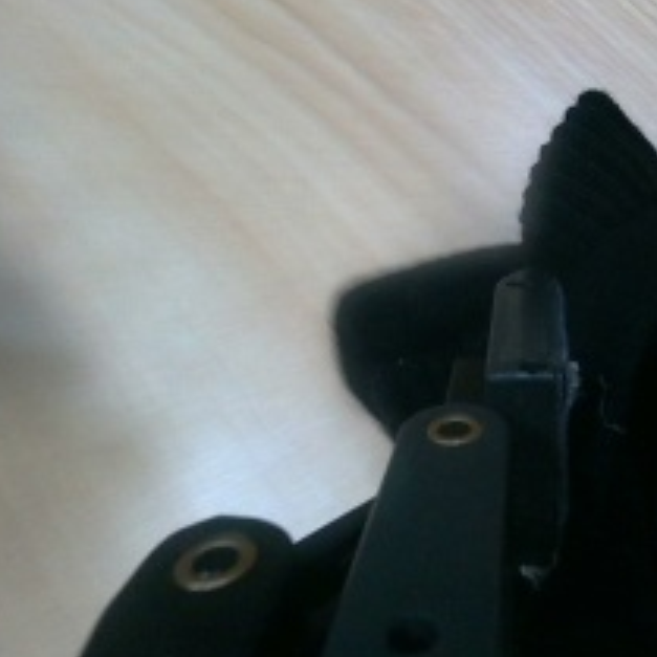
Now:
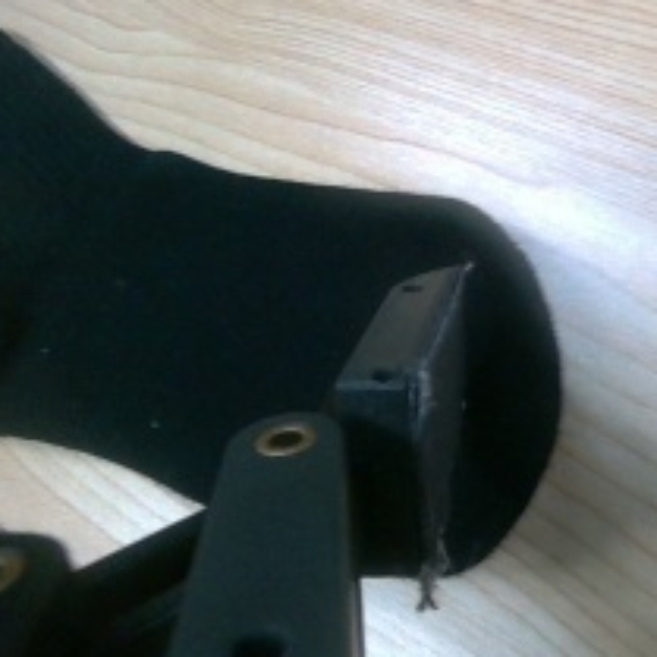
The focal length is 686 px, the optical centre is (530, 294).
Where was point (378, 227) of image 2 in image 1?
out of view
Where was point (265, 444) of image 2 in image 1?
on the gripper
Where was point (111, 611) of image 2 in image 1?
on the gripper
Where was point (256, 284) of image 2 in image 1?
out of view
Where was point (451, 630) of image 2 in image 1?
out of view
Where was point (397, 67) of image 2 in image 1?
out of view
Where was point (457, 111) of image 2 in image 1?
out of view
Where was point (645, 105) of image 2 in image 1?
out of view
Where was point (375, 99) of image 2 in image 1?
out of view
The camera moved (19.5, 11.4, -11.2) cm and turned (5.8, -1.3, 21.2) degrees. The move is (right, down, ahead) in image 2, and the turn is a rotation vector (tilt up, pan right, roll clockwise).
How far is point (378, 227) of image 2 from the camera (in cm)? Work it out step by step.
Match in image 1: out of view, so can't triangulate
Estimated depth ≈ 16.3 cm
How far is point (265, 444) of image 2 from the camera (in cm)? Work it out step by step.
Match in image 1: it moves with the camera, so can't triangulate
Estimated depth ≈ 6.8 cm
